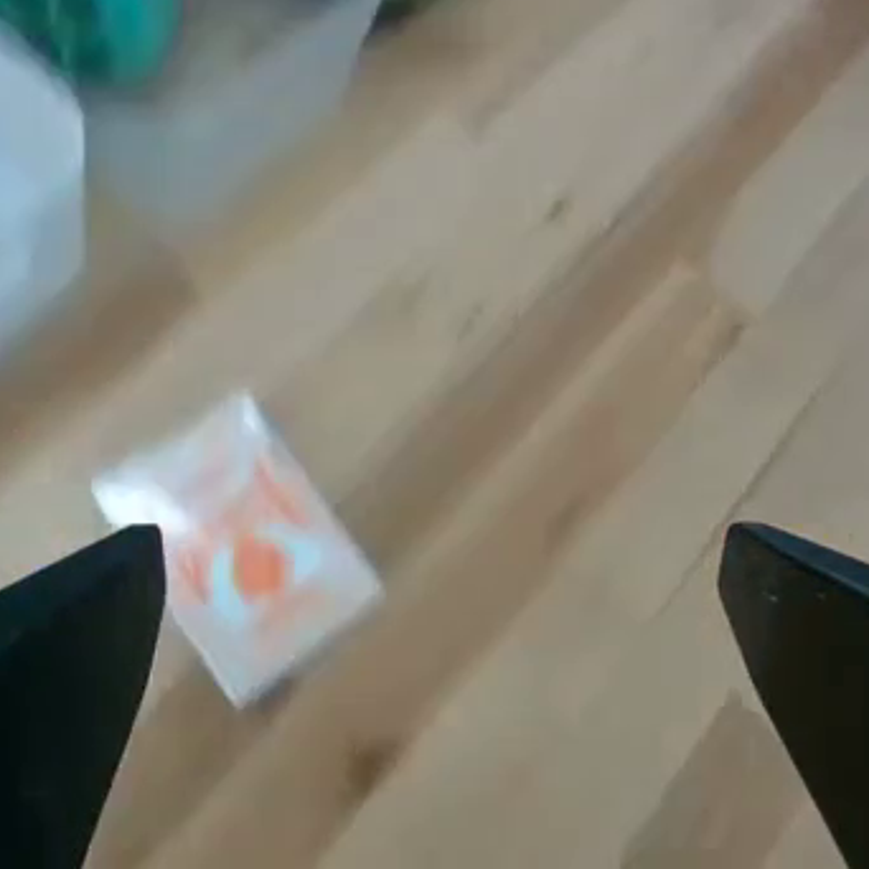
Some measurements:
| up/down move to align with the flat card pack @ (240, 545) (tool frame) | down 8.5 cm |
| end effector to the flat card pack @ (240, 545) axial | 16.1 cm |
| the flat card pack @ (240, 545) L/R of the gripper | left |
